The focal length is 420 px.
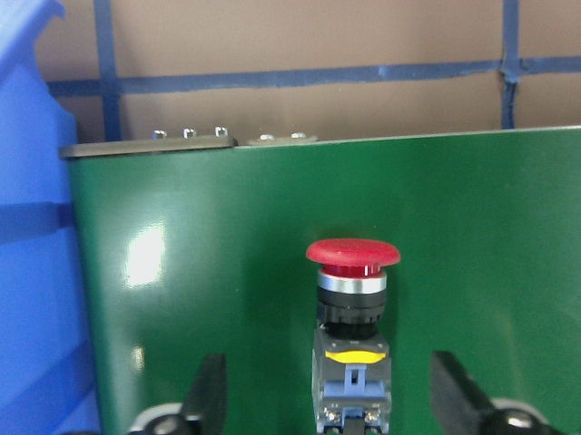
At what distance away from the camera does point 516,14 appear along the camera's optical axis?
0.938ft

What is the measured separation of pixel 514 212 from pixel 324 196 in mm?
96

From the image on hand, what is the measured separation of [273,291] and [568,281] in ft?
0.493

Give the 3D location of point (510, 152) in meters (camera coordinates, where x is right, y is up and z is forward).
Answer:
(0.108, 0.032, 0.209)

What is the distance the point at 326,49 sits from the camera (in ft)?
0.942

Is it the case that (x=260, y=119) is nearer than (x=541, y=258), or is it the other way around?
(x=541, y=258)

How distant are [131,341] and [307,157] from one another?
0.427 ft

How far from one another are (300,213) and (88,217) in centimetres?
10.8

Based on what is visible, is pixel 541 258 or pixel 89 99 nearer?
pixel 541 258

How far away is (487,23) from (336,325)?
23.6 centimetres

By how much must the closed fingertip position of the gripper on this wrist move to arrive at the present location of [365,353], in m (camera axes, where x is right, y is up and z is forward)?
(0.019, -0.001, 0.021)

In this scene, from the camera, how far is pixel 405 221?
0.212 meters

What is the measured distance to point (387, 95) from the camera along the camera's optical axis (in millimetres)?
290

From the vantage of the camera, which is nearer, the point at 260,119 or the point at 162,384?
the point at 162,384

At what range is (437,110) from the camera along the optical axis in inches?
11.47

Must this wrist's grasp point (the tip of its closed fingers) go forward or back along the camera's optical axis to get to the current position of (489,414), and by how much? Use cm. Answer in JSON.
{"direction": "back", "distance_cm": 5.1}

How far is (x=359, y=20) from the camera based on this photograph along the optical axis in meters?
0.286

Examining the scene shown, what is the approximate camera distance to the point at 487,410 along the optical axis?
111 millimetres

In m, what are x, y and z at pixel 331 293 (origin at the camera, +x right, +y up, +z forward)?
(0.017, -0.034, 0.188)

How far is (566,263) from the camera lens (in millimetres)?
212

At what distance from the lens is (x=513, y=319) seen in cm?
21.4

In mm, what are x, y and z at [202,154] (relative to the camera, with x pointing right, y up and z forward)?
(-46, 31, 211)

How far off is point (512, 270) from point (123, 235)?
198 millimetres

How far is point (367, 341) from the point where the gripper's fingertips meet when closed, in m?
0.033

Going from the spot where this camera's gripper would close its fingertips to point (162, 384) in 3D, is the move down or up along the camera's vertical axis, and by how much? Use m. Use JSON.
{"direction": "down", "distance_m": 0.028}
